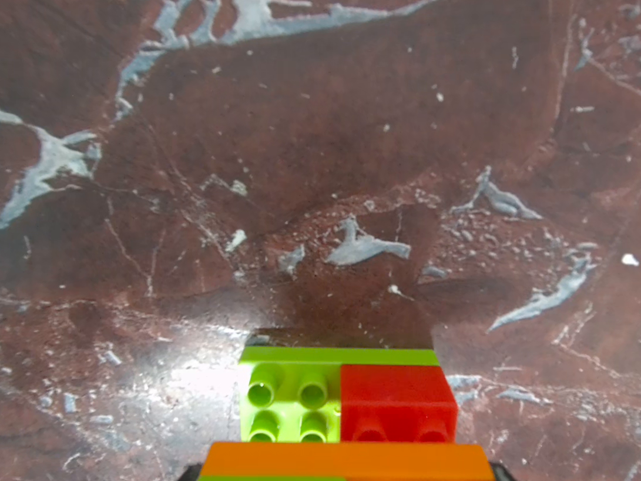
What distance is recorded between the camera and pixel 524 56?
0.11m

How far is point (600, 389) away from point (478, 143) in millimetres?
92

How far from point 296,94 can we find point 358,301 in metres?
0.06

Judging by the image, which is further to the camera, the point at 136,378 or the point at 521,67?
the point at 136,378

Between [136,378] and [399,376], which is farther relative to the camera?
[136,378]

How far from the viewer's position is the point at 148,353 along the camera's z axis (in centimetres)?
13.5

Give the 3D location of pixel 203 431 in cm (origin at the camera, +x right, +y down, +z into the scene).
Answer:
(-4.1, 6.4, 14.2)

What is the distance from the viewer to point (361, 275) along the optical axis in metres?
0.13

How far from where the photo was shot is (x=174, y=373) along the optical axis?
13.7 cm

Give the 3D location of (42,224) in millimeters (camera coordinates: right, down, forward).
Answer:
(-85, -4, 127)

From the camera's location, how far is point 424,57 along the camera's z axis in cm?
11.1

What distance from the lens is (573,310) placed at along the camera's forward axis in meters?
0.12

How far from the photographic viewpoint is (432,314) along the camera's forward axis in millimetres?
128

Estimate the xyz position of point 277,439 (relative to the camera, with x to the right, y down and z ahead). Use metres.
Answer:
(-0.013, 0.059, 0.125)

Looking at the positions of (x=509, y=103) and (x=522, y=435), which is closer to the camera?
(x=509, y=103)

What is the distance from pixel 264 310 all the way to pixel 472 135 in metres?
0.08

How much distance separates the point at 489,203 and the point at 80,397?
15.0cm

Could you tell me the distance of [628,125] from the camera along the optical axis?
0.368 ft

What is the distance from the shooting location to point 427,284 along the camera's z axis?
0.13m

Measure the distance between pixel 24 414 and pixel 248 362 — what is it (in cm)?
8.6

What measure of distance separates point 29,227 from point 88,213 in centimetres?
1.9
